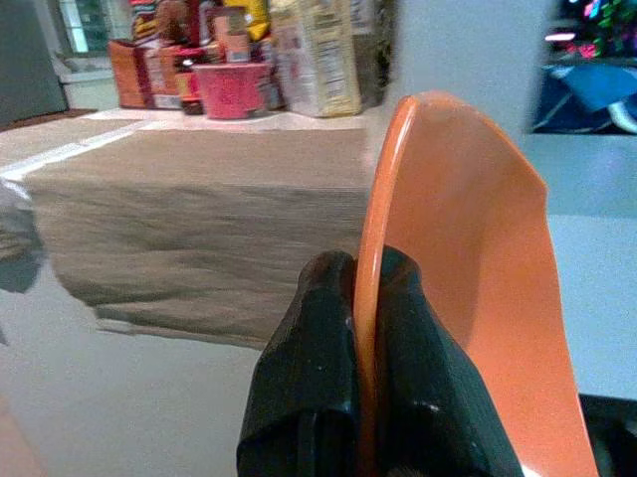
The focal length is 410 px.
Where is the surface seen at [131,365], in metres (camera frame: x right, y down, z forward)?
(-0.232, 0.156, 0.492)

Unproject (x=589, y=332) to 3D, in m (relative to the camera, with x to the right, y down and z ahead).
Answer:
(0.185, 0.066, 0.279)

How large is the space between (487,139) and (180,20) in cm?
70.8

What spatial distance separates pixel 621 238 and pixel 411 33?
310 mm

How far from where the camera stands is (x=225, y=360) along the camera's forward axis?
456 mm

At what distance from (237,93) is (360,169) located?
1.128 ft

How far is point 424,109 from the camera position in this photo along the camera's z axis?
0.103 meters

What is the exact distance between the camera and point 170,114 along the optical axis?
0.710 meters

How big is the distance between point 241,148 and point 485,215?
13.00 inches

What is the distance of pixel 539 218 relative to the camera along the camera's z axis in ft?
0.611

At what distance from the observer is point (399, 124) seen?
0.301 feet

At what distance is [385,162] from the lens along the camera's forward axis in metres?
0.086

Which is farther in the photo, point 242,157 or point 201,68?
point 201,68

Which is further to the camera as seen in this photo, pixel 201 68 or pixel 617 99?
pixel 617 99

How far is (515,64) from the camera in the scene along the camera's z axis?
266 mm

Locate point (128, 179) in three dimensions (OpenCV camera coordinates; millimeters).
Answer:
(-172, -52, 361)

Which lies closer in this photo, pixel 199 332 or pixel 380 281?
pixel 380 281

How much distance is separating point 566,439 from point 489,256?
8.9 centimetres

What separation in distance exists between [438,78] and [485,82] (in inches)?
1.23

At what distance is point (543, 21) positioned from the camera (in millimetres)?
253

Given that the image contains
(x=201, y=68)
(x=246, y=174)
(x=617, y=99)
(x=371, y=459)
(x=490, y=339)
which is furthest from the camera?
(x=617, y=99)

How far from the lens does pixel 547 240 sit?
190 millimetres

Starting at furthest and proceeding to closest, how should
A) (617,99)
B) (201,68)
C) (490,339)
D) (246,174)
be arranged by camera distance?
(617,99) > (201,68) > (246,174) > (490,339)
